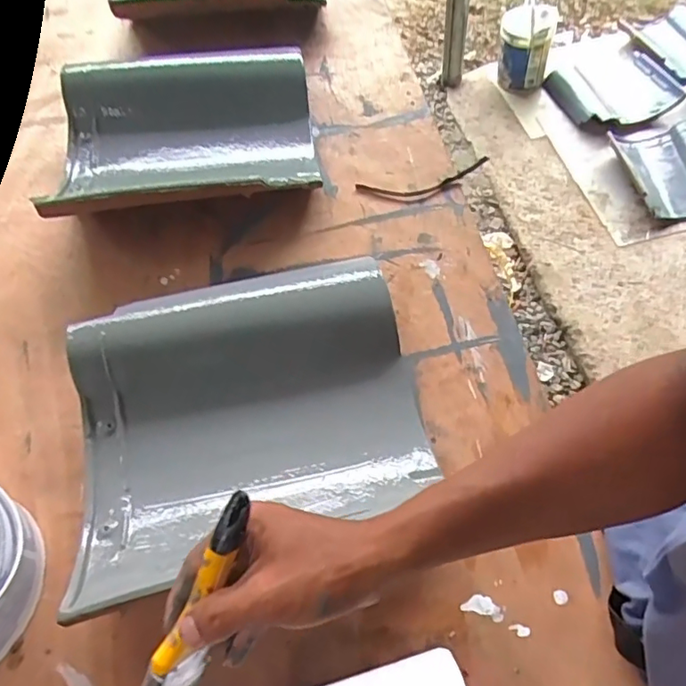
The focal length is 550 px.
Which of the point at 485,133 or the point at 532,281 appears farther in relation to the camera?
the point at 485,133

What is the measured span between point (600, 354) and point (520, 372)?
937 millimetres

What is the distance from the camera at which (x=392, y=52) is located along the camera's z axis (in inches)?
33.17

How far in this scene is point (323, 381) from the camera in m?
0.548

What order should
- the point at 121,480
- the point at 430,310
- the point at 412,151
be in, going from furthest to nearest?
1. the point at 412,151
2. the point at 430,310
3. the point at 121,480

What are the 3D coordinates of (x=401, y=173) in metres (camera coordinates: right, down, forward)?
(0.075, -0.220, 0.717)

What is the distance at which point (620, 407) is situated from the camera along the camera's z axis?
1.063 ft

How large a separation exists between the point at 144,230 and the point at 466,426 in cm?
44.7

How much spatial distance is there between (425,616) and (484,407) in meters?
0.202

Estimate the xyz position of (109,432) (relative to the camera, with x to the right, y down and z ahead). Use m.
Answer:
(-0.223, 0.085, 0.528)

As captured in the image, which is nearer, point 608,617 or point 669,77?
point 608,617

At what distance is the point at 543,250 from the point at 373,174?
98.2 centimetres

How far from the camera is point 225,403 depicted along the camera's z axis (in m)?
0.541

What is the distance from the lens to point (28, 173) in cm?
74.2

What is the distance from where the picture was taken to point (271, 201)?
68.1 centimetres

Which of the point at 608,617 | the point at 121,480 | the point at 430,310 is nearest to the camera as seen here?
the point at 608,617

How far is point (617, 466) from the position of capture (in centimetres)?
32.3

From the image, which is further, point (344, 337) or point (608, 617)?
point (344, 337)

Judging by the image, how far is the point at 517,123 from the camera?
70.13 inches

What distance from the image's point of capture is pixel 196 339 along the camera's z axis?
0.540 meters

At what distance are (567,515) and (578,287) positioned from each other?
4.204 feet

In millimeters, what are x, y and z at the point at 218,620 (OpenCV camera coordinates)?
(-69, 155, 309)

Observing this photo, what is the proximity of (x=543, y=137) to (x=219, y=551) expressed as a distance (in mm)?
1803
